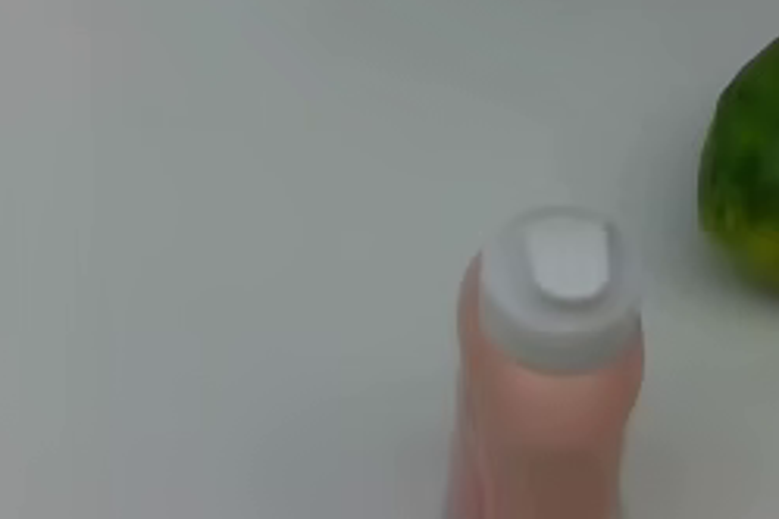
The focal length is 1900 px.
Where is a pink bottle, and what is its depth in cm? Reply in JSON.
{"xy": [552, 357], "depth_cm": 31.9}
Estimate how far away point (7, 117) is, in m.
0.494
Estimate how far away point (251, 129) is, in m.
0.492
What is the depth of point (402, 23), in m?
0.516
